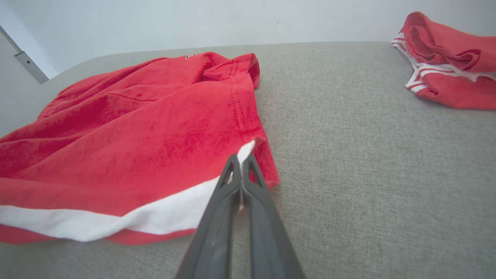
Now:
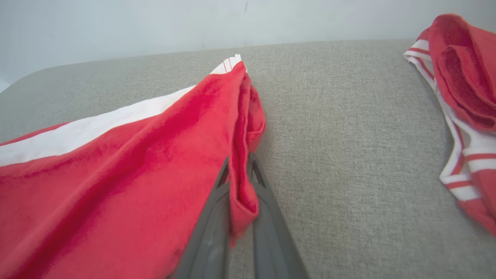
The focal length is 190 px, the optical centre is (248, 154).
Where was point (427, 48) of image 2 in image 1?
[403, 36]
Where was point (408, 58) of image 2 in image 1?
[393, 44]
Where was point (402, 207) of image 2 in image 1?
[382, 96]
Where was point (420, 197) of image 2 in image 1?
[393, 93]
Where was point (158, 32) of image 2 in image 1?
[204, 29]
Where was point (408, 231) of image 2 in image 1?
[385, 105]
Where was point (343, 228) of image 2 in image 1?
[346, 104]
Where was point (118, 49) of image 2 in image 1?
[166, 39]
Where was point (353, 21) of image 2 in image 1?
[358, 36]
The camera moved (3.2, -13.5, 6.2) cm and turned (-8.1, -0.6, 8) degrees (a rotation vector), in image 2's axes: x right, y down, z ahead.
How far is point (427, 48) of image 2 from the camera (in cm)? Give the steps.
In image 1: (403, 36)
Lens distortion: too large to triangulate
Depth by eye ≈ 17.0 cm
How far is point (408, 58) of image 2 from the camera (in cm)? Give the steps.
In image 1: (393, 44)
Lens distortion: too large to triangulate
Depth by eye ≈ 18.6 cm
